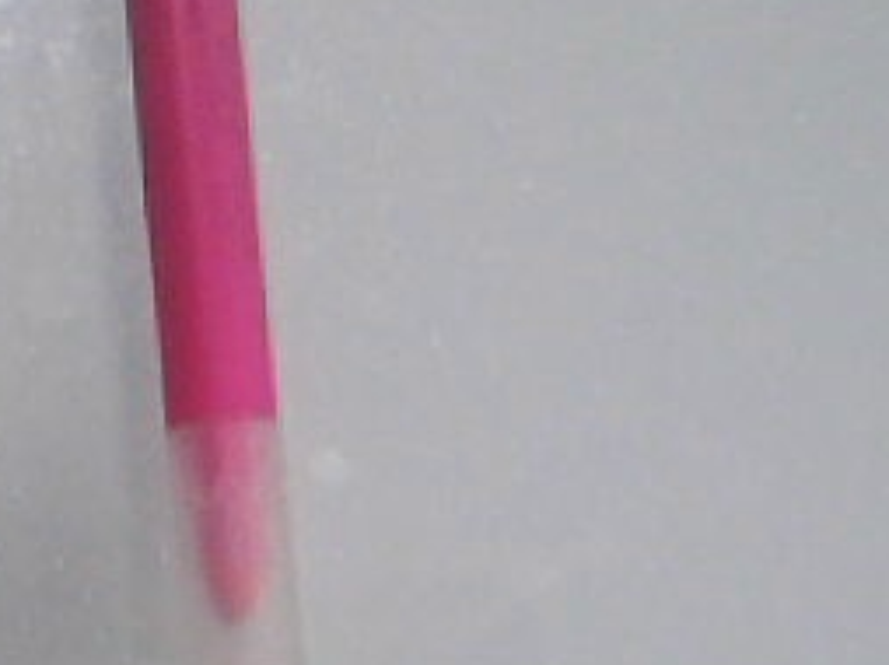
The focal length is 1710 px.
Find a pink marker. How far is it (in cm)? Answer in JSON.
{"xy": [222, 393], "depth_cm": 23.5}
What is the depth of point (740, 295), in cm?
24.8
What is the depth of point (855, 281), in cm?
24.9
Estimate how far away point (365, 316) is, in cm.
24.6
